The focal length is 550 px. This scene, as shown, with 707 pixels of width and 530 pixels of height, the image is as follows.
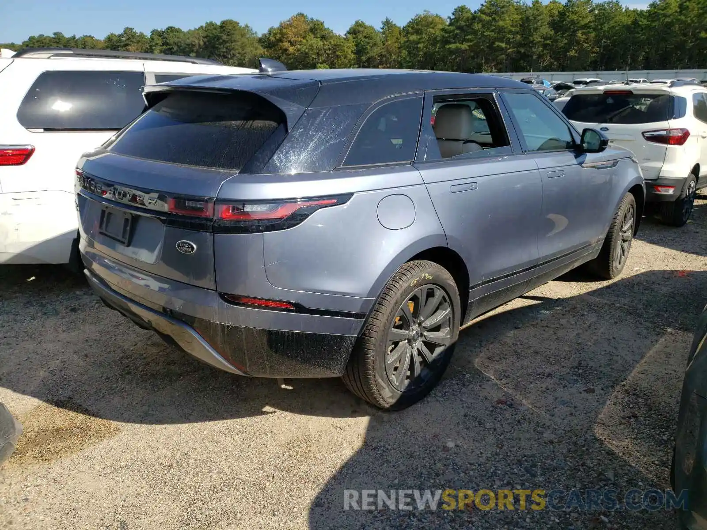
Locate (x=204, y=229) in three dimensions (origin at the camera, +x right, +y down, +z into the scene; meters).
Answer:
(-0.64, -0.16, 2.36)

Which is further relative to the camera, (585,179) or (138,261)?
(585,179)

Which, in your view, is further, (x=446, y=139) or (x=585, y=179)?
(x=585, y=179)

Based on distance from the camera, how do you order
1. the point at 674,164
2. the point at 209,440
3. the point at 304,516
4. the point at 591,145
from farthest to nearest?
1. the point at 674,164
2. the point at 591,145
3. the point at 209,440
4. the point at 304,516

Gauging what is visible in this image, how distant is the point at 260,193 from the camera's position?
2.34 m

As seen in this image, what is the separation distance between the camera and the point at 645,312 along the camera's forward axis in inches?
176

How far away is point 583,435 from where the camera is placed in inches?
114

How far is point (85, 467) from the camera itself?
2.71 meters

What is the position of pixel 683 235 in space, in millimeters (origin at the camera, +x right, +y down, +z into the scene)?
(4181, -378, 6957)

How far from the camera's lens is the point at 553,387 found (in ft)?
11.1

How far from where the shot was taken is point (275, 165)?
8.00ft

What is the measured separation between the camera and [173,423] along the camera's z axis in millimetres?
3061

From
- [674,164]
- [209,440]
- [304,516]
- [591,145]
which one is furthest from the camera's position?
[674,164]

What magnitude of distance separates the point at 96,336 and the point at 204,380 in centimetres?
115

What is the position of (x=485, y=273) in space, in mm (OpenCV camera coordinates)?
(818, 53, 3404)

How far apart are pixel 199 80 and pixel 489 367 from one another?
2.53 meters

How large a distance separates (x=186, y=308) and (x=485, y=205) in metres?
1.82

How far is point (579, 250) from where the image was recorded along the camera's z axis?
14.3 ft

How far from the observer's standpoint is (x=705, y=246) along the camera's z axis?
6453 millimetres

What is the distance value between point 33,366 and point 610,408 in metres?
3.66

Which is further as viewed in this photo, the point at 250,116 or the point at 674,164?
the point at 674,164

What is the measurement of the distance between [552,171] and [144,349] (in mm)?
3150

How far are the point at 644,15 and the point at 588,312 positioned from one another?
271 feet
